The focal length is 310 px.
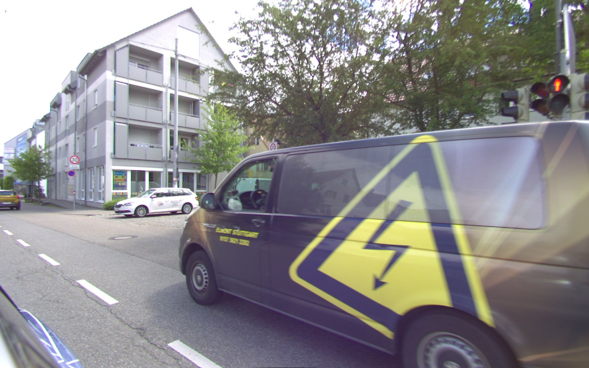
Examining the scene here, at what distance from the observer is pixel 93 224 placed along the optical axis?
12894mm

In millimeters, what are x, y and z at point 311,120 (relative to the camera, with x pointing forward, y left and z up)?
(9641, -687, 1894)

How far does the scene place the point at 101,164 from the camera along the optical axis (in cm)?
2225

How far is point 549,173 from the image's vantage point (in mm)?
1707

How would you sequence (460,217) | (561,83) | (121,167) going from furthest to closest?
(121,167) → (561,83) → (460,217)

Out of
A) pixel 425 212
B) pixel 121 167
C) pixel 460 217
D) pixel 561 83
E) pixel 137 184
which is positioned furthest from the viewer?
pixel 137 184

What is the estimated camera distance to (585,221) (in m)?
1.58

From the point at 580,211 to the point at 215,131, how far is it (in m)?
25.7

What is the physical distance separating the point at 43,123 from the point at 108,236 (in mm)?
45602

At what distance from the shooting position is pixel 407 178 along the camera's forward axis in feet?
7.30

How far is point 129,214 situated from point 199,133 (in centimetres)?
1072

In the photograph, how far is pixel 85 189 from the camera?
25369 millimetres

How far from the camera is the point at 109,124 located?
21621 mm

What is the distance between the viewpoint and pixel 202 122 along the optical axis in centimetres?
2656

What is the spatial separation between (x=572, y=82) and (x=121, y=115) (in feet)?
79.3

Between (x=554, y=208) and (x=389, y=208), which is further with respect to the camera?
(x=389, y=208)

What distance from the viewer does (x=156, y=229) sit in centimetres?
1118

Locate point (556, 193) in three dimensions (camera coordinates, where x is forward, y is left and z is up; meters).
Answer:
(1.67, -1.45, -0.05)

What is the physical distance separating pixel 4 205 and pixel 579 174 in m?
30.0

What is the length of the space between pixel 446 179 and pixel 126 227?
12269 mm

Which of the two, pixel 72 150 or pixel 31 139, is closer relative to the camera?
pixel 72 150

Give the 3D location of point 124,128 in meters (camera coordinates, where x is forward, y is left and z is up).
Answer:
(22.21, 12.04, 3.88)

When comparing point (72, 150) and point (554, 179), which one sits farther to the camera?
point (72, 150)
